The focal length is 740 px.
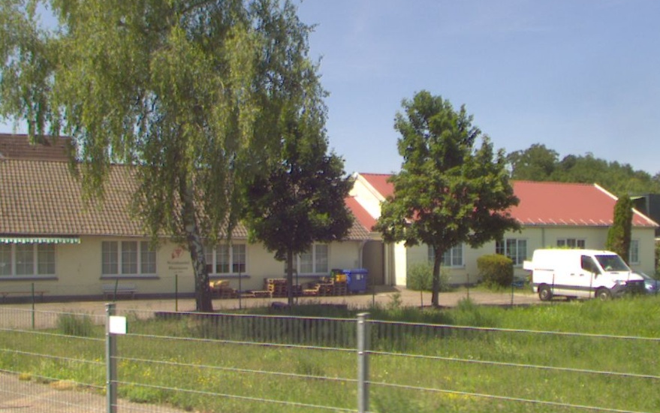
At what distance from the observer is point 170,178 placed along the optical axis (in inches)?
739

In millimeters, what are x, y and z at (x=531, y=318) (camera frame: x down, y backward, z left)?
(3533, -24137, -6544)

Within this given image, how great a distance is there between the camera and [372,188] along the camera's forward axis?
44.9m

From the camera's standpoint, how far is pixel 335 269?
38937 mm

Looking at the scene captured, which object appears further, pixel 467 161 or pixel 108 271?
pixel 108 271

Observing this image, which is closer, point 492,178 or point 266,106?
point 266,106

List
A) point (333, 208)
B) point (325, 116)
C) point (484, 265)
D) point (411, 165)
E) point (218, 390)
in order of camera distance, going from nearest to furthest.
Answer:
point (218, 390)
point (325, 116)
point (333, 208)
point (411, 165)
point (484, 265)

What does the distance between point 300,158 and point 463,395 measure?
15.0 m

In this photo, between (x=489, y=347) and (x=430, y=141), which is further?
(x=430, y=141)

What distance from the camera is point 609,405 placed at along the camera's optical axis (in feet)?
33.1

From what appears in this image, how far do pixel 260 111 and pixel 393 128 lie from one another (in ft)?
45.2

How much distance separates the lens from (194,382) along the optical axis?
9.40 meters

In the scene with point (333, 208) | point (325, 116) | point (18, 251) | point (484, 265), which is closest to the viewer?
point (325, 116)

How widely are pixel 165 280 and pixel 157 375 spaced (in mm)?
25637

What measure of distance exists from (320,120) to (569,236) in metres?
33.9

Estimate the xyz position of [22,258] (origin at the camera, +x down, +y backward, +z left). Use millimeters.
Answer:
(2205, -31950, 13553)

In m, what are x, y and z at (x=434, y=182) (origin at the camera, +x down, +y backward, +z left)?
(-0.85, -27.34, -3.82)

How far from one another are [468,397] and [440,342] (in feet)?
20.1

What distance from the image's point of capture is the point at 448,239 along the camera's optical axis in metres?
28.0

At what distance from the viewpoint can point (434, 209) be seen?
26.9 m

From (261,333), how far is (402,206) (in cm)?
1202

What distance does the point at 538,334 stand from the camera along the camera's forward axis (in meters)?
19.1

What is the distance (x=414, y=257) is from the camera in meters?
41.8
